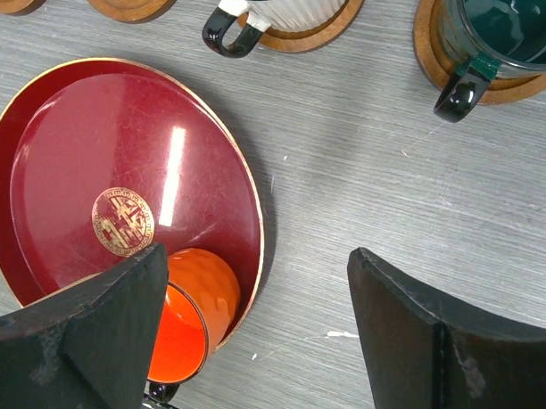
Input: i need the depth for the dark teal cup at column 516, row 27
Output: The camera depth at the dark teal cup at column 516, row 27 is 262 millimetres.
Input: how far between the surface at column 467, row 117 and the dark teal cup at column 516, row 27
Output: The segment joining the surface at column 467, row 117 and the dark teal cup at column 516, row 27 has a length of 64 millimetres.
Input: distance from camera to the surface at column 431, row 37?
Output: The image puts the surface at column 431, row 37 at a depth of 272 millimetres.
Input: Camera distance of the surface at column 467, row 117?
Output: Looking through the camera, the surface at column 467, row 117 is about 287 millimetres away.
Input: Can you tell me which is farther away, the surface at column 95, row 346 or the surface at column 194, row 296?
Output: Of the surface at column 95, row 346 and the surface at column 194, row 296, the one farther from the camera is the surface at column 194, row 296.
